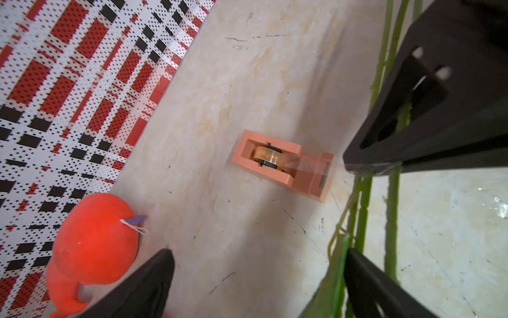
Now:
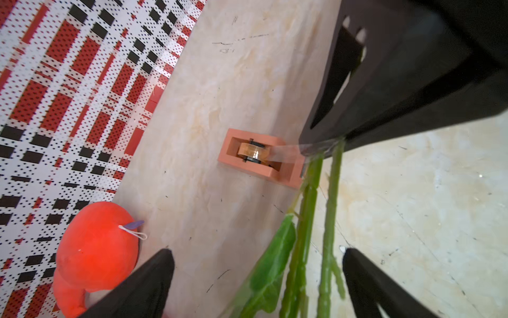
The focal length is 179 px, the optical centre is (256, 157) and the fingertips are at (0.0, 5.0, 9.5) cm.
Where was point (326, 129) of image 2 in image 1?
[385, 154]
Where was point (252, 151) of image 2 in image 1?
[269, 156]
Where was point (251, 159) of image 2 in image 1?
[267, 164]
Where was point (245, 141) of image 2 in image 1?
[261, 145]
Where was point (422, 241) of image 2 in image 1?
[435, 259]
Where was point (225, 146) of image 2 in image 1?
[239, 148]
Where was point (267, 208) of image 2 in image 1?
[277, 213]
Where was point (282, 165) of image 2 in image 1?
[297, 172]
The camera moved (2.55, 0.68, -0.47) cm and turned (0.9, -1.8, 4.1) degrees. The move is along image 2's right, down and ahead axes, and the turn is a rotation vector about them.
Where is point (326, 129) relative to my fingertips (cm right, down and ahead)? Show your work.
In image 1: (385, 154)
Lens distortion: small
Without the rotation = (385, 154) rotated by (-0.9, 1.8, -4.1) degrees = (393, 147)
Shift in x = 393 - 326 = 67 px
Pixels from centre = 393 - 256 = 137 px
Depth = (focal length × move right - pixels from centre × move ahead) / shift = (179 × 2.55 - 137 × (-0.47)) / 67 = (456.45 - (-64.39)) / 67 = 520.84 / 67 = 7.8 cm
Right of the camera = (x - centre x) × depth / focal length = (326 - 256) × 7.8 / 179 = 3.1 cm
Down from the camera = (y - centre y) × depth / focal length = (129 - 157) × 7.8 / 179 = -1.2 cm
From the fingertips = (right, down, depth) - fingertips = (3.1, -1.2, 7.8) - (0.0, 5.0, 9.5) = (3.1, -6.2, -1.7) cm
Between the fingers? no
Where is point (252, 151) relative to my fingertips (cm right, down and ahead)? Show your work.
In image 1: (269, 156)
Lens distortion: small
Without the rotation = (269, 156) rotated by (-0.9, 1.8, -4.1) degrees = (275, 158)
Shift in x = 275 - 252 = 23 px
Pixels from centre = 275 - 256 = 19 px
Depth = (focal length × move right - pixels from centre × move ahead) / shift = (179 × 2.55 - 19 × (-0.47)) / 23 = (456.45 - (-8.93)) / 23 = 465.38 / 23 = 20.2 cm
Right of the camera ≈ -0.5 cm
Down from the camera ≈ -0.5 cm
From the fingertips = (right, down, depth) - fingertips = (-0.5, -0.5, 20.2) - (0.0, 5.0, 9.5) = (-0.5, -5.5, 10.7) cm
Between the fingers? no
